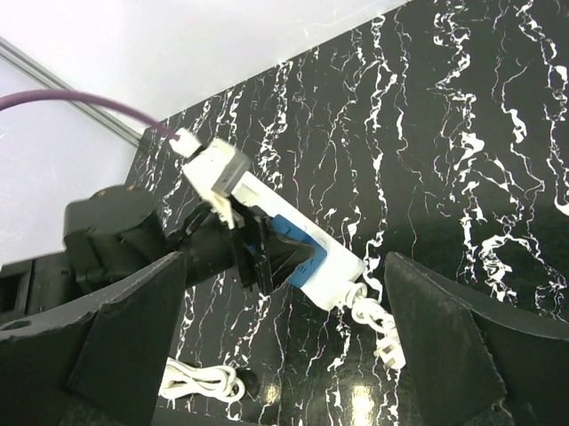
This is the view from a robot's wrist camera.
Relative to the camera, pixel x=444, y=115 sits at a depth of 48 cm.
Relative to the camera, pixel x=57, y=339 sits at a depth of 7 cm.
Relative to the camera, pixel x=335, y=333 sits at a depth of 43 cm.
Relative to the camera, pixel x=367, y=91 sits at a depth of 59 cm.
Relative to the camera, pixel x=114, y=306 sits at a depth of 9 cm.
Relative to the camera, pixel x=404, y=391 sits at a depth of 36 cm.
